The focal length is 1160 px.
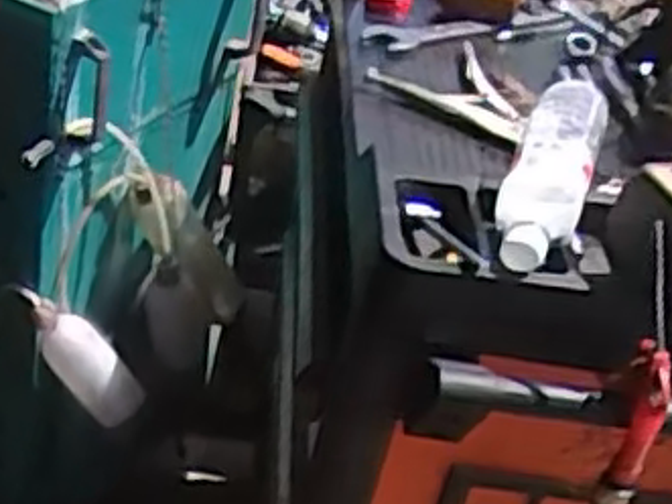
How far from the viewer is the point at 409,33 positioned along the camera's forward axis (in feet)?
4.64

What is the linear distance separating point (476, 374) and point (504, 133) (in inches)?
12.92

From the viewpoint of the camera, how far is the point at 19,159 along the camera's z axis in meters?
1.34

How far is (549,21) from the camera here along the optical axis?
1451 millimetres

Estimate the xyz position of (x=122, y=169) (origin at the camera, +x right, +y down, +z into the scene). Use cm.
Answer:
(-28.1, -11.0, 152.0)

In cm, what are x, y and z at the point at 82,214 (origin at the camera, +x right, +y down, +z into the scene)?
(-33.5, -5.2, 151.2)

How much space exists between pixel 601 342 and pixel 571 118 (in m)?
0.19

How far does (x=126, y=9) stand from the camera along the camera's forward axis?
1.44 metres

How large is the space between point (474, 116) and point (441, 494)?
37.8 cm

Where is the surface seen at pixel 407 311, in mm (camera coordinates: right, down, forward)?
(57, 52, 1027)

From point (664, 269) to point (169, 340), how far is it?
861 mm

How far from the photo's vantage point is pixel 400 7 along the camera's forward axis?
1.47 meters

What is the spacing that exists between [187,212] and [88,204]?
17.7cm

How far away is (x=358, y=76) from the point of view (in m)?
1.29

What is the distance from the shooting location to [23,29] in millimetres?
1330

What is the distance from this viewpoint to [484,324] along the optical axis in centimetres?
100.5

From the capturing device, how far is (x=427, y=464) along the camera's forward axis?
111.7cm
